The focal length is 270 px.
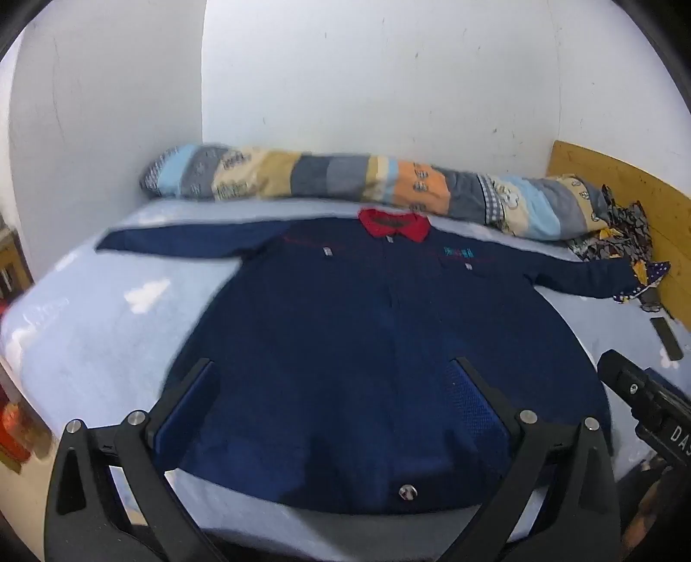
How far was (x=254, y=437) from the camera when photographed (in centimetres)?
19.6

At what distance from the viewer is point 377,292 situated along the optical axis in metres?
0.390

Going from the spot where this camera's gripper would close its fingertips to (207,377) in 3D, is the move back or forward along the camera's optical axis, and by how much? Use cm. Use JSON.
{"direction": "back", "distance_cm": 4.0}

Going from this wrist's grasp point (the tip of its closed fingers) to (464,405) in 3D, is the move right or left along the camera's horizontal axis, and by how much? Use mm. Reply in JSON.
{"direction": "right", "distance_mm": 51}

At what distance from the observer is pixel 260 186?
772 millimetres

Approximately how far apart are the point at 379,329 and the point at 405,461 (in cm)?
16.8

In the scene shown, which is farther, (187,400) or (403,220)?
(403,220)

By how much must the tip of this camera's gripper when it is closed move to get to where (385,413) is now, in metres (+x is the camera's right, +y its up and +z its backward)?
(0.049, -0.087, -0.095)

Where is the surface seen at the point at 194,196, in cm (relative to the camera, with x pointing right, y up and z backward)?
(-47.5, 30.0, -78.7)

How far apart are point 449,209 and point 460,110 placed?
72.2 cm

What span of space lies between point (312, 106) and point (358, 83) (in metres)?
0.245

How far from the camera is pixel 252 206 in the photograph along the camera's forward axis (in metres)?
0.733

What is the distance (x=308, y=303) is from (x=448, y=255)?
0.319 metres

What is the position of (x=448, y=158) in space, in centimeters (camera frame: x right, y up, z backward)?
(57.0, 62.0, -112.1)

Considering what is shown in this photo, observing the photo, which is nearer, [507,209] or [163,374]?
[163,374]

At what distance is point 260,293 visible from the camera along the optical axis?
371mm

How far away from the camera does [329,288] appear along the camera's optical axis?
0.392 meters

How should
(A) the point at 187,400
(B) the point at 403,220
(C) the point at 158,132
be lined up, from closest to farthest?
1. (A) the point at 187,400
2. (B) the point at 403,220
3. (C) the point at 158,132

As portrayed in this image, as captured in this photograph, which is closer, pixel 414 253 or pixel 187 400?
pixel 187 400

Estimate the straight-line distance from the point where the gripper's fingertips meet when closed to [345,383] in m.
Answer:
0.140

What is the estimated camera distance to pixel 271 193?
78.1cm

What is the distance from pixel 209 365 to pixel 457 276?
43.7 centimetres

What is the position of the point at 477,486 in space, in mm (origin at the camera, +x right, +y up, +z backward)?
(123, -171, -151)

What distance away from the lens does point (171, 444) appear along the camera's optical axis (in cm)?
6.0

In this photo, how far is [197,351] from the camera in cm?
26.5

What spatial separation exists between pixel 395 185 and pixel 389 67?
735 millimetres

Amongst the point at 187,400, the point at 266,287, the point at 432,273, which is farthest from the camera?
the point at 432,273
